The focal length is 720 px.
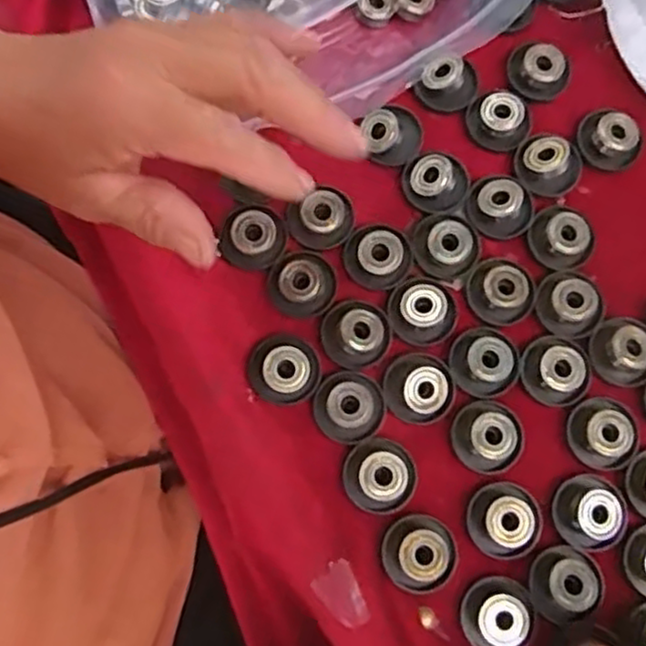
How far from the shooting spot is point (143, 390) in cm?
44.2

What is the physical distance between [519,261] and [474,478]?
10.8cm

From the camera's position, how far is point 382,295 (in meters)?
0.35

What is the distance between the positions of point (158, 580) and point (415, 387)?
202mm

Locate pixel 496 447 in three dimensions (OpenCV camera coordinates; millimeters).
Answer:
(78, 57, 327)

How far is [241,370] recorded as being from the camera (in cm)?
34.2

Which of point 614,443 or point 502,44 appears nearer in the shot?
point 614,443

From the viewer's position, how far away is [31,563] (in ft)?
1.06

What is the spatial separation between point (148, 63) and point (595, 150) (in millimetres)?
231

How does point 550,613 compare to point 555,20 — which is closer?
point 550,613

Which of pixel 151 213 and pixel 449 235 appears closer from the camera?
pixel 151 213

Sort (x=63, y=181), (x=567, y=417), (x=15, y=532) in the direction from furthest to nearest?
(x=567, y=417), (x=15, y=532), (x=63, y=181)

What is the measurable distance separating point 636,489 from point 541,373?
0.226 ft

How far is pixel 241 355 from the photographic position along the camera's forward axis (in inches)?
13.53

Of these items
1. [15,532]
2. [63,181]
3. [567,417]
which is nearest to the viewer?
[63,181]

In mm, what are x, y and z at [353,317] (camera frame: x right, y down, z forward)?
(14, -3, 336)

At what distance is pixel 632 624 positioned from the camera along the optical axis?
0.32m

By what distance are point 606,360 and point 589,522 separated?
0.257ft

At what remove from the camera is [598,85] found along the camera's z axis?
1.227 feet

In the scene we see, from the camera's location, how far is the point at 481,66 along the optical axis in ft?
1.24

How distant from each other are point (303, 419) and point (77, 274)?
20.6 cm

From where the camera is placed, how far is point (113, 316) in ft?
1.46

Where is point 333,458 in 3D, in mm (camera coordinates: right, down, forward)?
(5, 63, 331)
